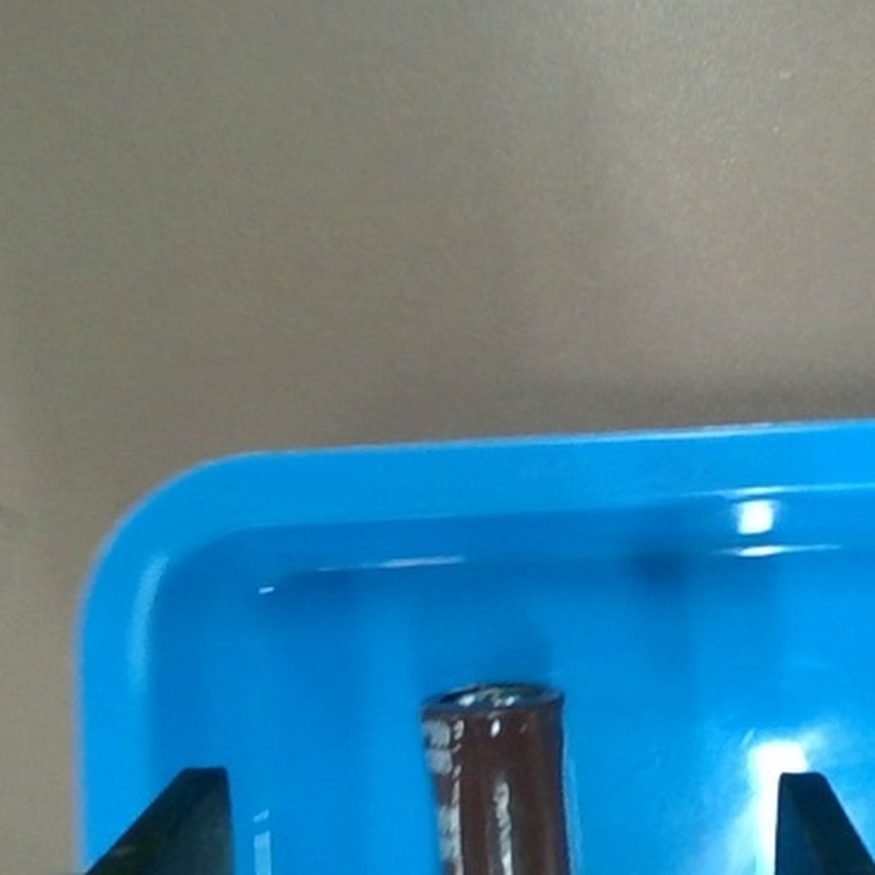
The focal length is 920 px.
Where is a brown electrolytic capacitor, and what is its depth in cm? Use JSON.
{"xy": [500, 852], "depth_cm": 17.8}
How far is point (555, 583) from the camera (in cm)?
20.3
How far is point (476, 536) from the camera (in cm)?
18.8
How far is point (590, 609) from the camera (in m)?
0.202
